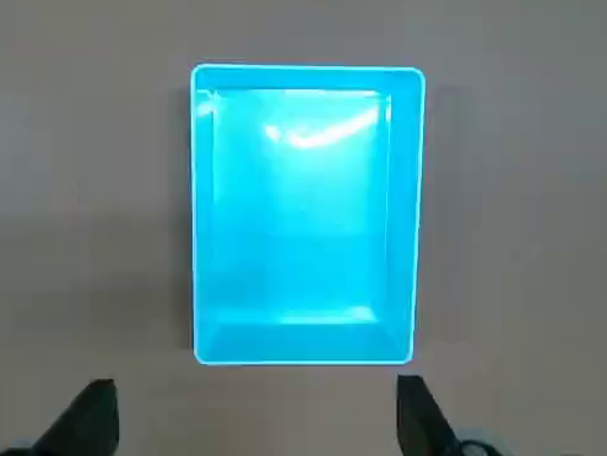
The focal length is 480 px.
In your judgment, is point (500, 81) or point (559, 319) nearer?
point (500, 81)

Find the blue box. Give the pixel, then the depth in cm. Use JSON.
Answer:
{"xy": [304, 213], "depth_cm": 59.9}

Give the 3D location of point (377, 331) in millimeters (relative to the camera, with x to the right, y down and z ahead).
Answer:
(90, 126, 588)

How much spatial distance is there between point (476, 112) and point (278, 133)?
24.7 centimetres

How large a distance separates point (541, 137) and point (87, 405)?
617 mm

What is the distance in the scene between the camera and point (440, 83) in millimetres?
585

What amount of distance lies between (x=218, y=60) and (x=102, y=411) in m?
0.507

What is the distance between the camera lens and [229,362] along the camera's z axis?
1.721ft

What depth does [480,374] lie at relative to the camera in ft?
2.103

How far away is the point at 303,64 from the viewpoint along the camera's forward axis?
1.880 feet

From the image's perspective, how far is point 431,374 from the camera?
0.637m

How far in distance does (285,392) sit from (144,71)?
44.3 cm

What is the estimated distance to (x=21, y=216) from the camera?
57.4cm

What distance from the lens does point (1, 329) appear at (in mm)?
592

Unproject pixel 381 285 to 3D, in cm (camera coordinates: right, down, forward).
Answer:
(9.9, 7.2, 61.0)

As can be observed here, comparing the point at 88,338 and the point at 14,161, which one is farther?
the point at 88,338

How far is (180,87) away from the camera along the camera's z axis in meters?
0.565
